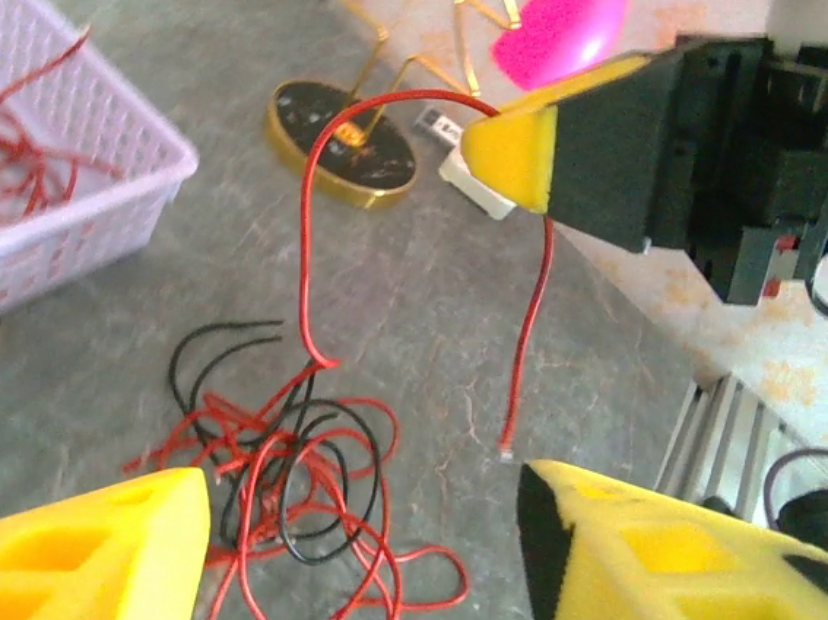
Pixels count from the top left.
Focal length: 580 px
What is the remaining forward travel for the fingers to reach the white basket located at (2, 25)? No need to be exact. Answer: 0.33 meters
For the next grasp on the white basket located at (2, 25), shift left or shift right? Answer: left
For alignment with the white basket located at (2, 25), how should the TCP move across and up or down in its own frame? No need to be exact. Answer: 0.23 meters to the left / 0.06 meters up
